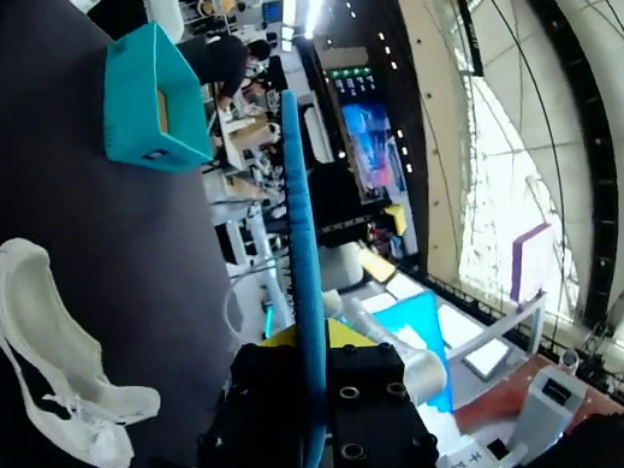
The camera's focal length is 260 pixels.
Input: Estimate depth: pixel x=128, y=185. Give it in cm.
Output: 43.8 centimetres
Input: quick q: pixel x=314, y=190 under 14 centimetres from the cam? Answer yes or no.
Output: no
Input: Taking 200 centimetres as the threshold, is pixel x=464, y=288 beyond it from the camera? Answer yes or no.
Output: yes
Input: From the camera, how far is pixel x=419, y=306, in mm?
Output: 1455 millimetres
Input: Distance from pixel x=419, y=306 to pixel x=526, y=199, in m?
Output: 4.137 metres
